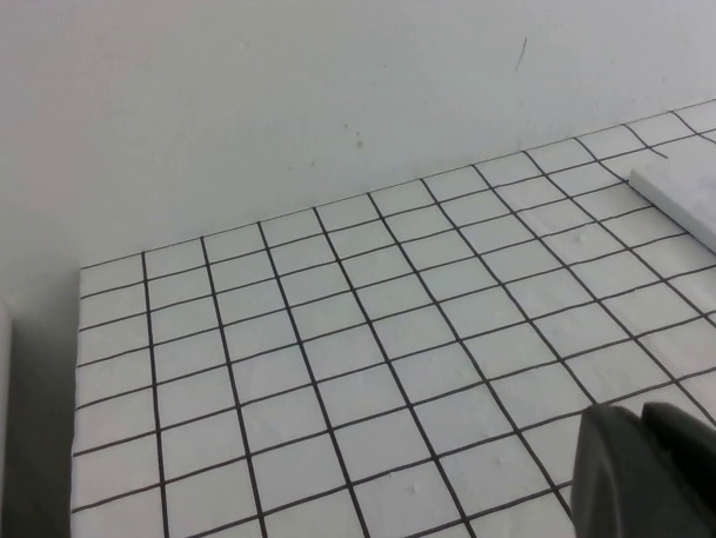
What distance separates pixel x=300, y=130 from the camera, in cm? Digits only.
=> 58.1
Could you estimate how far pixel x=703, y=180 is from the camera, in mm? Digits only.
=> 569
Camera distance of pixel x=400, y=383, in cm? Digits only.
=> 44.6
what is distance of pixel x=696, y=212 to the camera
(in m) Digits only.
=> 0.528
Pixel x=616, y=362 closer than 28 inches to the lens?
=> Yes.
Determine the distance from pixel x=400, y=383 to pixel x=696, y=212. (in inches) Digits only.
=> 10.3
